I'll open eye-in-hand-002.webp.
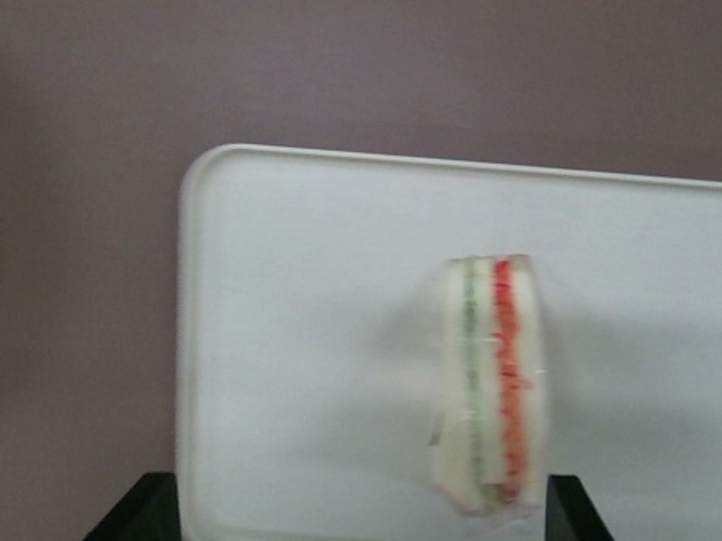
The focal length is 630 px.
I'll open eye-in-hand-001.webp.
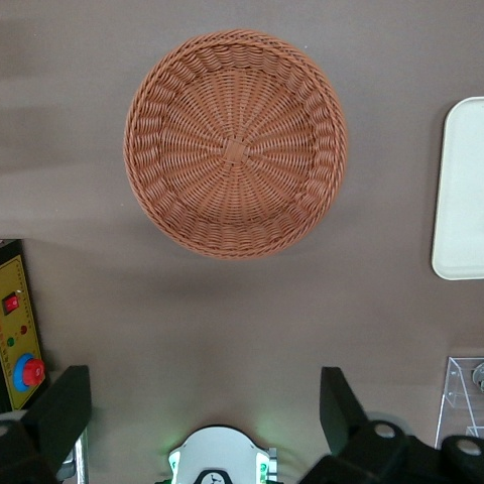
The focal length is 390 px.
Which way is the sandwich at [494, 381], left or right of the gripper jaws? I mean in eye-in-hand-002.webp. right
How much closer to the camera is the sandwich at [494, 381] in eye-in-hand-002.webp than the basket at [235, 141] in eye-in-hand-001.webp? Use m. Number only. 0.229
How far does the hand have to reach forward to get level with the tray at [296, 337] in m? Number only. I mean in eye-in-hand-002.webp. 0.226
